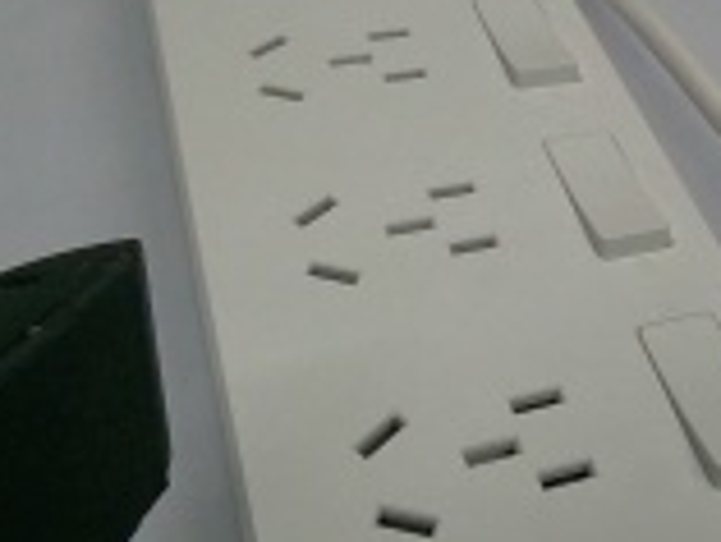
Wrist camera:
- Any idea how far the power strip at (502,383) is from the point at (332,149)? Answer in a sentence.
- A string stretched from the power strip at (502,383) to the point at (332,149) would measure 5.6 centimetres.
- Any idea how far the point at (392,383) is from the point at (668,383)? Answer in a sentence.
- A string stretched from the point at (392,383) to the point at (668,383) would measure 4.1 centimetres.
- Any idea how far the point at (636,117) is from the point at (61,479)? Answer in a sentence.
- A string stretched from the point at (636,117) to the point at (61,479) would measure 13.4 centimetres.
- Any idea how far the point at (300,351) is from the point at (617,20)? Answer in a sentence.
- A string stretched from the point at (300,351) to the point at (617,20) would measure 13.5 centimetres.
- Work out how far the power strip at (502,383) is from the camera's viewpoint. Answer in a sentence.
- The photo places the power strip at (502,383) at a depth of 14.8 centimetres.
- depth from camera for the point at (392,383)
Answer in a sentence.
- The camera depth at the point at (392,383) is 14.9 centimetres.
